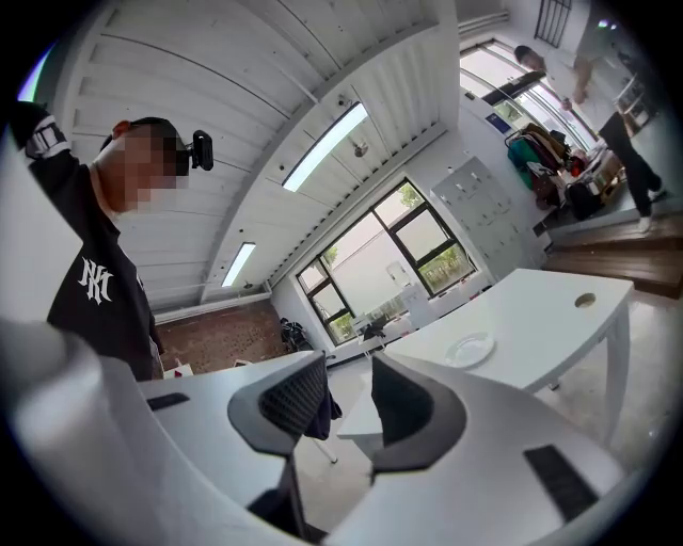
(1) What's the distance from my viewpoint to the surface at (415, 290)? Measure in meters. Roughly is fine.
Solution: About 2.55m
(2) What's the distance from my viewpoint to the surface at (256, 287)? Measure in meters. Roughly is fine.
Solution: About 4.44m
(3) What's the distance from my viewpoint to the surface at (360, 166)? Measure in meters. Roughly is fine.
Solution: About 2.59m
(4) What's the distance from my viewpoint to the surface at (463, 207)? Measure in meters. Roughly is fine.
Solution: About 1.95m
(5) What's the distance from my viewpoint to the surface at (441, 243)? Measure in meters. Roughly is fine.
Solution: About 2.91m
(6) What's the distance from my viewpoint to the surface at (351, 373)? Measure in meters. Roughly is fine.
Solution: About 2.97m
